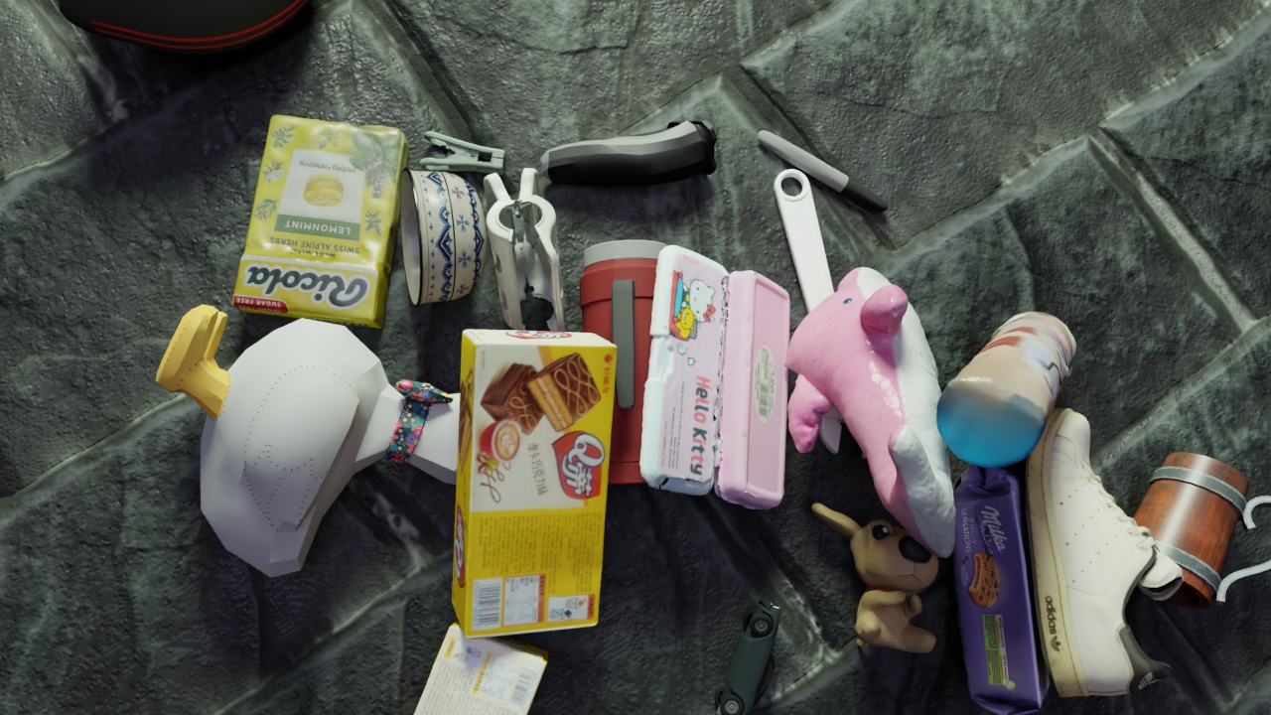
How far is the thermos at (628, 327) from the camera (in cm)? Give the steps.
Opposite edges: (631, 240), (609, 482)
True size across the view ≈ 20.2 cm
Size in the image = √((631 − 609)² + (482 − 240)²) = 243 px
Focal length ≈ 910 px
Distance from the camera = focal length × true size / size in the image = 910 × 20.2 / 243 = 75.6 cm
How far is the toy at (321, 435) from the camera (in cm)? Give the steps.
Opposite edges: (186, 395), (457, 395)
True size across the view ≈ 21.5 cm
Size in the image = 457 − 186 = 271 px
Distance from the camera = focal length × true size / size in the image = 910 × 21.5 / 271 = 72.2 cm
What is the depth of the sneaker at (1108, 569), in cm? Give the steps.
Opposite edges: (1070, 408), (1097, 694)
True size across the view ≈ 23.1 cm
Size in the image = √((1097 − 1070)² + (694 − 408)²) = 287 px
Distance from the camera = focal length × true size / size in the image = 910 × 23.1 / 287 = 73.2 cm
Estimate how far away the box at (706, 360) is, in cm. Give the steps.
Opposite edges: (706, 257), (694, 495)
True size across the view ≈ 19.7 cm
Size in the image = √((706 − 694)² + (495 − 257)²) = 238 px
Distance from the camera = focal length × true size / size in the image = 910 × 19.7 / 238 = 75.3 cm
